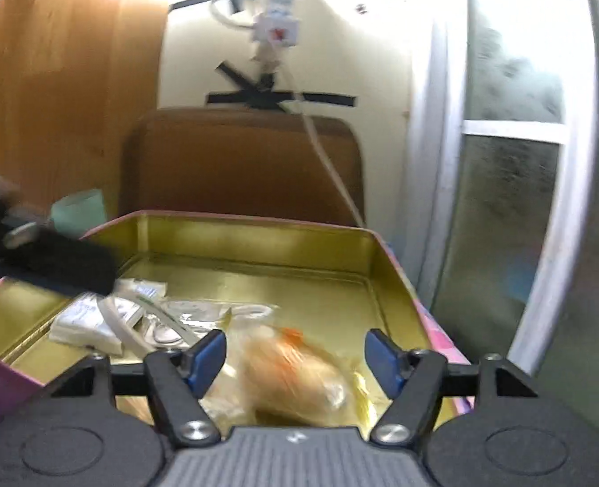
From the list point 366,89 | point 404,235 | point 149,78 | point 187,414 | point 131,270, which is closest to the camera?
point 187,414

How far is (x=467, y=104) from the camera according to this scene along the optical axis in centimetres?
44.5

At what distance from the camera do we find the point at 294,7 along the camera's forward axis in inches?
16.14

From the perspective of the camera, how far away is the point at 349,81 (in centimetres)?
49.7

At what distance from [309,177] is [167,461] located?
453 millimetres

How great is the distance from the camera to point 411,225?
1.817 feet

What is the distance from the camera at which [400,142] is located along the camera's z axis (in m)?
0.540

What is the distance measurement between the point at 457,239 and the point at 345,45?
366mm

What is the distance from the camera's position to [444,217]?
1.669ft

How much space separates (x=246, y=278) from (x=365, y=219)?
230 millimetres

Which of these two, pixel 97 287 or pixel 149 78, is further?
pixel 149 78

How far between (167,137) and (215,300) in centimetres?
26.1

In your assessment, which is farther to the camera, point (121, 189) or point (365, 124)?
point (365, 124)

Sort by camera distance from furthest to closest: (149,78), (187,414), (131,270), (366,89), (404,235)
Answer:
(404,235) → (366,89) → (149,78) → (131,270) → (187,414)

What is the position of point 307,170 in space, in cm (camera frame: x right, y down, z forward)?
(1.1, -10.6, 47.5)

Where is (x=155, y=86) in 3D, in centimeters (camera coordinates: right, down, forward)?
(-21.8, -24.2, 43.4)

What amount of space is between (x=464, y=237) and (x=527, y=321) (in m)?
0.214

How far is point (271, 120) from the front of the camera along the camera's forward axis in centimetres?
46.6

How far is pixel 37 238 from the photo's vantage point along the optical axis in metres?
0.061

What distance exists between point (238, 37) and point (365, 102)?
0.232m

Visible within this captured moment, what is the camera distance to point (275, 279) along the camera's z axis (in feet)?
1.284

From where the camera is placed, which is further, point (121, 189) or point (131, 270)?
point (121, 189)

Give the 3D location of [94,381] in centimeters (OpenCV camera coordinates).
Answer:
(-5.2, 3.5, 6.7)
